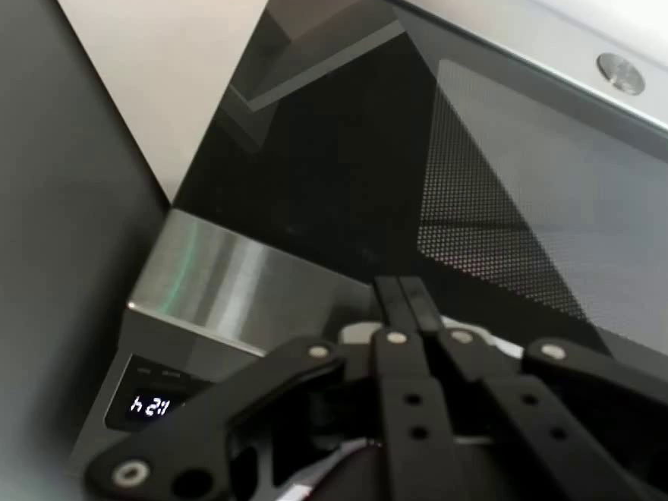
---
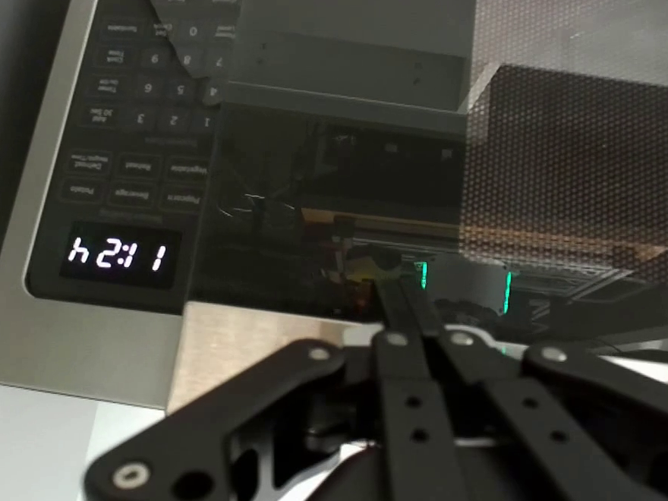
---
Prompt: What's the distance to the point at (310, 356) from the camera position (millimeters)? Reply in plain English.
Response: Along the camera's viewing axis, the point at (310, 356) is 117 mm out.

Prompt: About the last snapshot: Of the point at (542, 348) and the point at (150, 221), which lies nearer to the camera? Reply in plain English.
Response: In the depth comparison of the point at (542, 348) and the point at (150, 221), the closer one is the point at (542, 348).

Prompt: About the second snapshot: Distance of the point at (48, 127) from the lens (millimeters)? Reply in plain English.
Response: From where the picture was taken, the point at (48, 127) is about 252 mm away.

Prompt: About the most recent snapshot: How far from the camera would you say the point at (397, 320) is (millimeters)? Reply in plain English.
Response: The photo places the point at (397, 320) at a depth of 140 mm.

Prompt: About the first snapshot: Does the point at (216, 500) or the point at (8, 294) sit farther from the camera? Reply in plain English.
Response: Of the point at (216, 500) and the point at (8, 294), the more remote from the camera is the point at (8, 294).

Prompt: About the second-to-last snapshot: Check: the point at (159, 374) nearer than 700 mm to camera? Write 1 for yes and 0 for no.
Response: 1

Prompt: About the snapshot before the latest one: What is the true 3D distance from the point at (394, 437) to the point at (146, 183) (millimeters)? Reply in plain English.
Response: The real-world distance between the point at (394, 437) and the point at (146, 183) is approximately 537 mm.

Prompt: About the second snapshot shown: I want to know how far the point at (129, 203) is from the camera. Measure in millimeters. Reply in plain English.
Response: From the lens, the point at (129, 203) is about 242 mm away.

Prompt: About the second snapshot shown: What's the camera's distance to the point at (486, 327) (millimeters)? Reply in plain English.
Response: Relative to the camera, the point at (486, 327) sits at a depth of 191 mm.

